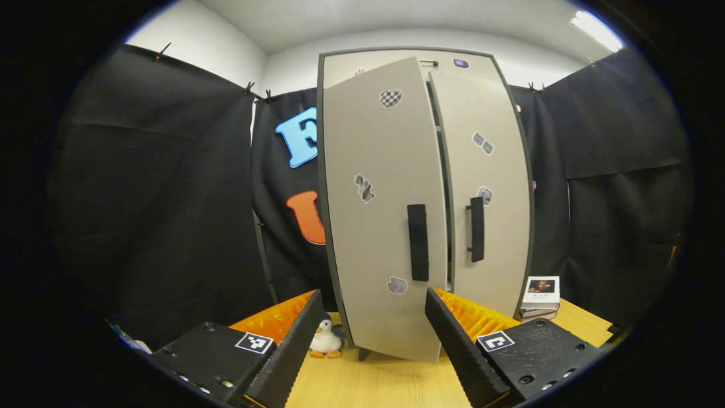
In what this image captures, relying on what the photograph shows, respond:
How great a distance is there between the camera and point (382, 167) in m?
0.398

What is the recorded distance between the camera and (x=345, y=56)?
0.454 metres

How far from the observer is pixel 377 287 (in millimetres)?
430

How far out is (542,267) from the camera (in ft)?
2.710

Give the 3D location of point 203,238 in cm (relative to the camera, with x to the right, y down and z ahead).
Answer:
(-66.1, 16.3, 67.9)

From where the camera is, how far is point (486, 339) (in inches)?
2.58

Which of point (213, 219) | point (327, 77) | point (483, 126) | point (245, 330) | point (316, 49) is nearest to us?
point (245, 330)

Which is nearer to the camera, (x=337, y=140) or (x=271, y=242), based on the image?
(x=337, y=140)

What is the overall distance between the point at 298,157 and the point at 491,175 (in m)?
0.919

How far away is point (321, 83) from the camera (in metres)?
0.461

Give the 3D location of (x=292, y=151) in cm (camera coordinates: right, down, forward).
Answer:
(-37.0, -31.0, 103.6)

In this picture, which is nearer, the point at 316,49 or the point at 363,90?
the point at 363,90

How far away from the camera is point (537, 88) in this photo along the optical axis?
2.849 ft

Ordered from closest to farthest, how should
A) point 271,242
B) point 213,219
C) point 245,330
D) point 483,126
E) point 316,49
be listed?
point 245,330
point 483,126
point 213,219
point 271,242
point 316,49

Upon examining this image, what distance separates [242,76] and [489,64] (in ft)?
5.041

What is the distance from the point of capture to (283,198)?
3.371 ft

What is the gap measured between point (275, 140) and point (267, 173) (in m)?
0.208

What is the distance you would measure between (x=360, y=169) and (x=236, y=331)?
383mm

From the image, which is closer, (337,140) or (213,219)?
(337,140)

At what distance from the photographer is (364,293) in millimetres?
446

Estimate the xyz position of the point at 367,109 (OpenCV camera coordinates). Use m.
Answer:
(0.007, -0.221, 0.396)

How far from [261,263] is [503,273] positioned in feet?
3.518

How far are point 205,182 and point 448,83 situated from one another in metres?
0.940
